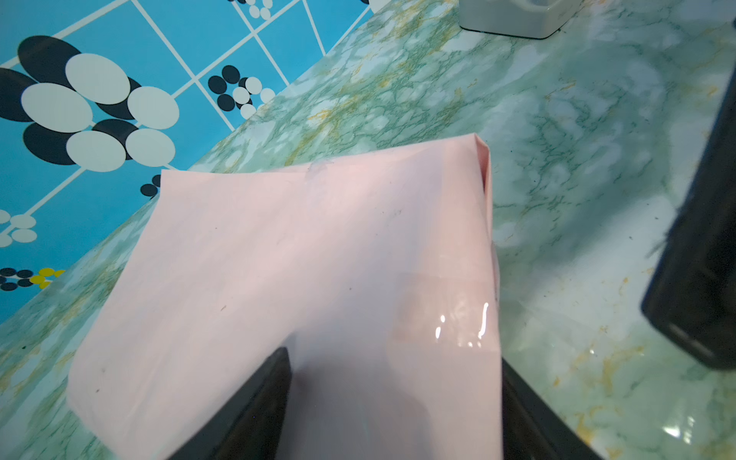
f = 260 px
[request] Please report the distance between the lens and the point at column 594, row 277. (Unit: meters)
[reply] 0.139
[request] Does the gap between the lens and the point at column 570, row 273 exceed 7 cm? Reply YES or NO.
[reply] YES.
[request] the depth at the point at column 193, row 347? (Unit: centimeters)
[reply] 11.5
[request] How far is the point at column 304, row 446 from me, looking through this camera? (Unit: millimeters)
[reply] 80
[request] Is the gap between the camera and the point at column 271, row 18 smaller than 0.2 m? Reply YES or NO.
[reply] NO.
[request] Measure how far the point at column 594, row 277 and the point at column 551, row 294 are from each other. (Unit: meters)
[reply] 0.023
